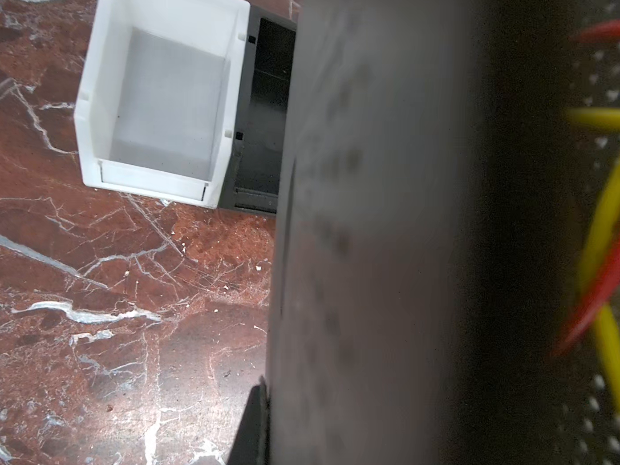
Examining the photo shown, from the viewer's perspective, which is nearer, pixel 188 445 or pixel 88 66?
pixel 88 66

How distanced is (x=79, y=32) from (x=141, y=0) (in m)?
0.081

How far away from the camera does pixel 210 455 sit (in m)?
0.311

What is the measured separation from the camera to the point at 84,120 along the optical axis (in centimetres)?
21.4

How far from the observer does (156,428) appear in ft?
0.953

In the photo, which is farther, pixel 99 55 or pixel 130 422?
pixel 130 422

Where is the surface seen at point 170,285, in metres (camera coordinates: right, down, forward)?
(-0.149, 0.053, 0.304)

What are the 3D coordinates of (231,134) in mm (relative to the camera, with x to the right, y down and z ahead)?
(-72, -83, 263)

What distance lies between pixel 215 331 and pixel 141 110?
0.772ft

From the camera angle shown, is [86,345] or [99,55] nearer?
[99,55]

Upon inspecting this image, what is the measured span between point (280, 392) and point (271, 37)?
32.9cm

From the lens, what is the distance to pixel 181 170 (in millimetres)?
313

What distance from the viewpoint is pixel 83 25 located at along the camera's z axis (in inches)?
11.10

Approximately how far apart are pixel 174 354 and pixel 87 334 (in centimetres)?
8.4

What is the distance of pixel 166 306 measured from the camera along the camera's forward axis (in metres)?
0.301

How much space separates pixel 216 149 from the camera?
0.913 feet

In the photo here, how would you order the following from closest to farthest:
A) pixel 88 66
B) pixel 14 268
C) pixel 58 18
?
pixel 88 66, pixel 14 268, pixel 58 18

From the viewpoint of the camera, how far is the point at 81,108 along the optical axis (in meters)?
0.213

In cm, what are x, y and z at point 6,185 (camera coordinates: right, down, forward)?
(-28.0, -4.0, 24.9)

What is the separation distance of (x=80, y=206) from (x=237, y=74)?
0.194 meters

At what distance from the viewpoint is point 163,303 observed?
30.0 centimetres

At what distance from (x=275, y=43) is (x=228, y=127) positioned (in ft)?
0.379

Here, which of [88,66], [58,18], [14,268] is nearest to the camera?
[88,66]
